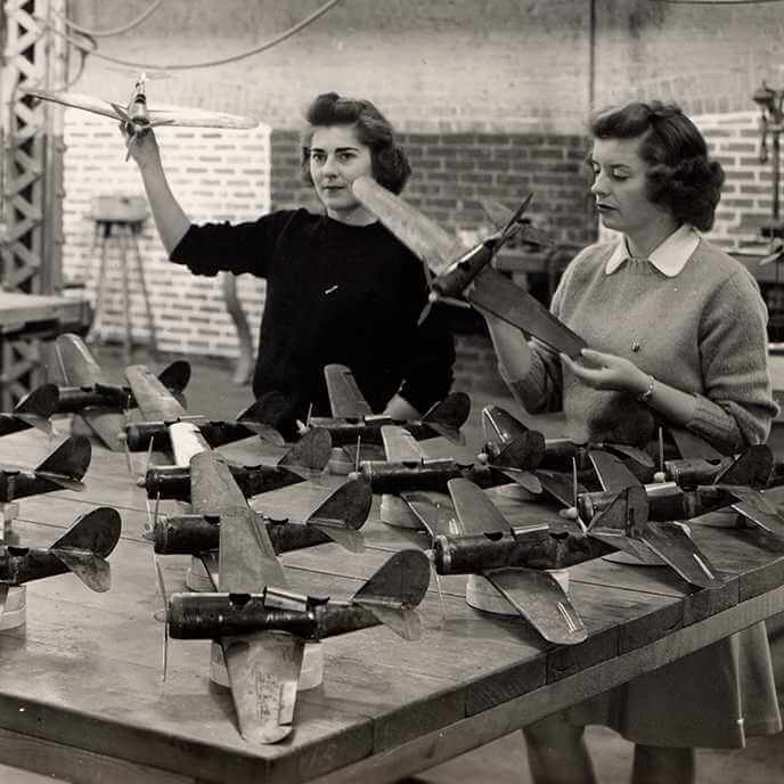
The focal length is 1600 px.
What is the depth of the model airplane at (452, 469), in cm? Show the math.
Edge pixels: (359, 477), (529, 472)
True size: about 34.1 cm
Size in pixels = sqrt((529 - 359)^2 + (477 - 472)^2) = 170 px
Distance = focal length * true size / size in pixels = 1600 * 34.1 / 170 = 320.9 cm
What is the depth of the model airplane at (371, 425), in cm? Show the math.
Edge pixels: (325, 384), (469, 415)
True size: about 34.5 cm
Size in pixels = sqrt((469 - 325)^2 + (415 - 384)^2) = 147 px
Distance = focal length * true size / size in pixels = 1600 * 34.5 / 147 = 375.5 cm
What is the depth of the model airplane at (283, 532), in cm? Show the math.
Edge pixels: (153, 547), (372, 503)
True size: about 38.9 cm
Size in pixels = sqrt((372 - 153)^2 + (547 - 503)^2) = 223 px
Distance = focal length * true size / size in pixels = 1600 * 38.9 / 223 = 279.1 cm
